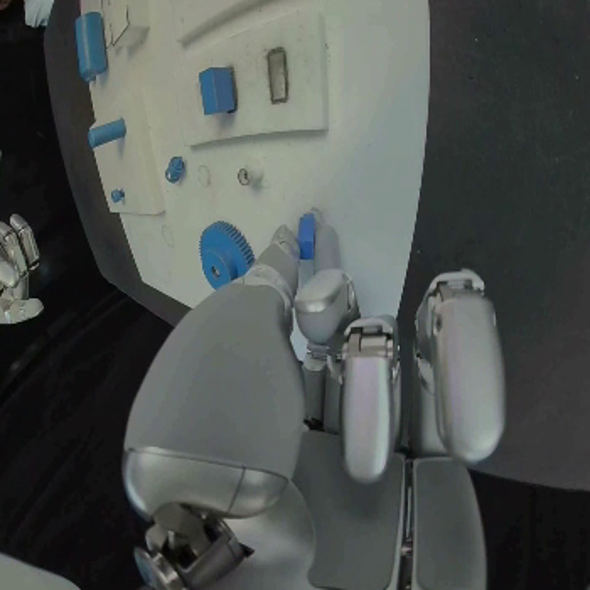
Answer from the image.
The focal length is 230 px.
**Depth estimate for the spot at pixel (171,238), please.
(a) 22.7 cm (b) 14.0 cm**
(a) 22.7 cm

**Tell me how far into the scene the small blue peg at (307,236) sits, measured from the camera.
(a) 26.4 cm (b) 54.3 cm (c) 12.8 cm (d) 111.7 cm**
(c) 12.8 cm

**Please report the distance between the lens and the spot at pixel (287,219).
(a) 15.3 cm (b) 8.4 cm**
(a) 15.3 cm

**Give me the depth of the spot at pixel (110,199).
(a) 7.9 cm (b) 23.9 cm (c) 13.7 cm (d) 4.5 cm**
(b) 23.9 cm

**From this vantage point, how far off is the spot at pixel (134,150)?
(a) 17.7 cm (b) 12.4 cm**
(a) 17.7 cm

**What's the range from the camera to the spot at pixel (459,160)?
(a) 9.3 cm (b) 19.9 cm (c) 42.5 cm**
(a) 9.3 cm

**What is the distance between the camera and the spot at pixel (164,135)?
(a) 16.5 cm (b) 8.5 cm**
(a) 16.5 cm

